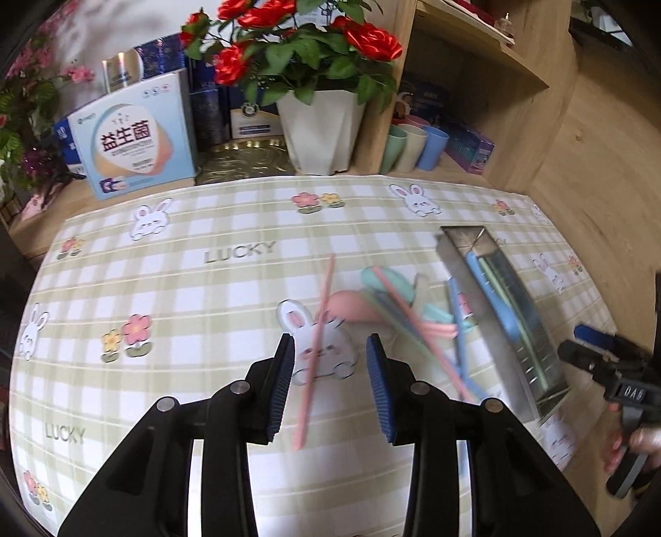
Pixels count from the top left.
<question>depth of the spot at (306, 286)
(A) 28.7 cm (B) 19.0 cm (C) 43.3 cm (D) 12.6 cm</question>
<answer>(A) 28.7 cm</answer>
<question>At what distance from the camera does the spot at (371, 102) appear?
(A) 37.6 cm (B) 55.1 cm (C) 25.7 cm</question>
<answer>(A) 37.6 cm</answer>
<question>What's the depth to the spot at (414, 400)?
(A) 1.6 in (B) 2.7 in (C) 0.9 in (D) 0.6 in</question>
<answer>(B) 2.7 in</answer>
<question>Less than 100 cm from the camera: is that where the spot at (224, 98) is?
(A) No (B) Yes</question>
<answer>(B) Yes</answer>
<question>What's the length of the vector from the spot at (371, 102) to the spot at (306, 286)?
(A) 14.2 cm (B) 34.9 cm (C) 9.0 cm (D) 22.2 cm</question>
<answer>(B) 34.9 cm</answer>
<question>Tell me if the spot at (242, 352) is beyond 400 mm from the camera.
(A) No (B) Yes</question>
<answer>(A) No</answer>
